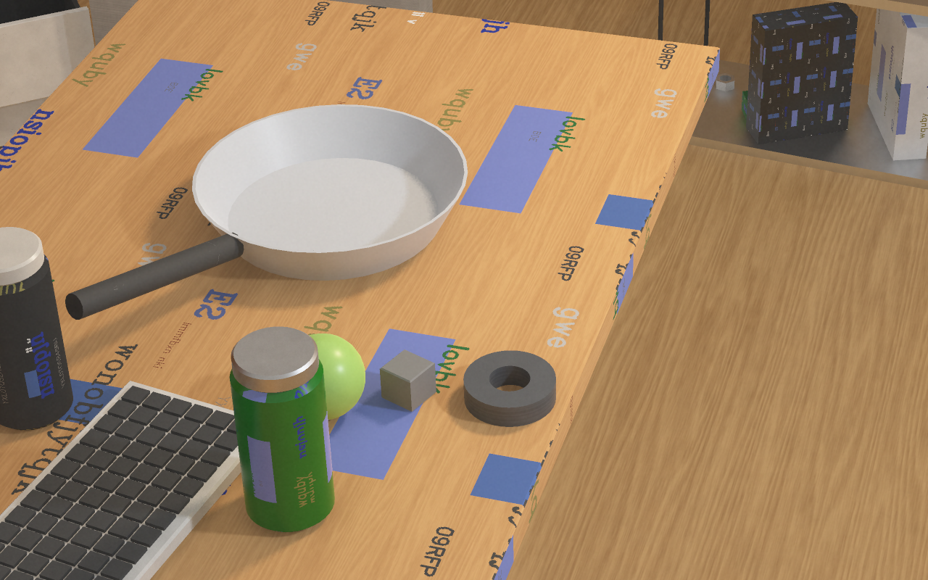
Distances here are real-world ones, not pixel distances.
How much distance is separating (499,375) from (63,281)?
40.2 cm

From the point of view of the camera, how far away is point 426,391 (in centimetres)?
158.9

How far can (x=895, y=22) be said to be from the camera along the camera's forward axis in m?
3.362

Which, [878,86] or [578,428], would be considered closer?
[578,428]

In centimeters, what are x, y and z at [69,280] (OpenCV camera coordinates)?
(-33.5, -0.8, 174.2)

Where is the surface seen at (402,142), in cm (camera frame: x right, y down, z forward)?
(-5.6, -13.4, 186.3)

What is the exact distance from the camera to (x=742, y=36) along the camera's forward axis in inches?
150.93

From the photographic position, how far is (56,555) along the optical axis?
4.735 feet

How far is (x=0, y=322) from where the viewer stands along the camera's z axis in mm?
1513

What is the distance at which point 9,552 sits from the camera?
4.736 feet

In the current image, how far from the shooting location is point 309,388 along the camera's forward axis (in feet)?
4.620

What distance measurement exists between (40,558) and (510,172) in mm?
617

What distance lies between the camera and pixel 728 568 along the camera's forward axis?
2673 mm

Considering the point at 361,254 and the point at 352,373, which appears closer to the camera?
the point at 352,373

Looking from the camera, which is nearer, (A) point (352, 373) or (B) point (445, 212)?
(A) point (352, 373)

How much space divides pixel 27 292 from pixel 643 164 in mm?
614

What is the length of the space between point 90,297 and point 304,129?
349mm

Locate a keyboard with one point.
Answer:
(122, 490)
